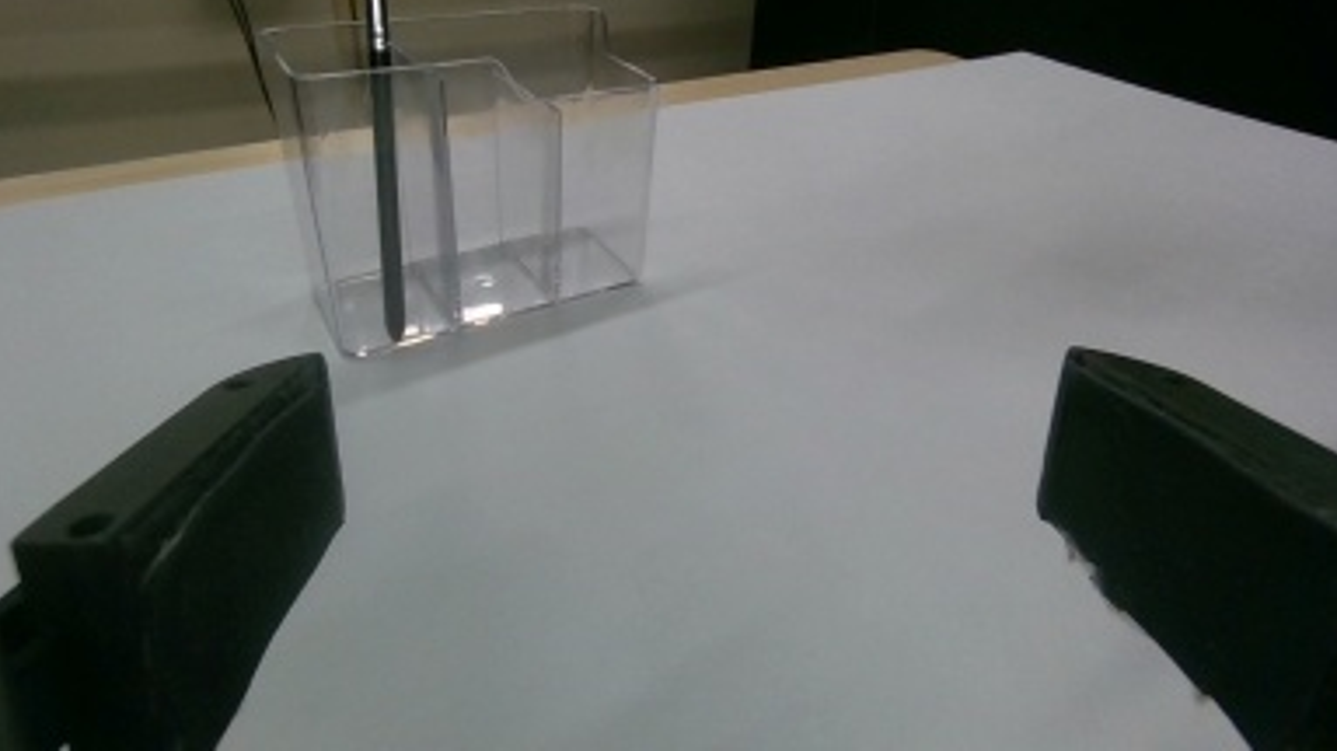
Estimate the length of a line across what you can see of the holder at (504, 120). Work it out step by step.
Physical size ≈ 11.3 cm
Opposite edges: (449, 19), (507, 314)
Size in pixels = √((507 - 449)² + (314 - 19)²) = 301 px
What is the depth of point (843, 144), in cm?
47.3
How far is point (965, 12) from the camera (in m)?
1.283
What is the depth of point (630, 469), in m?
0.235
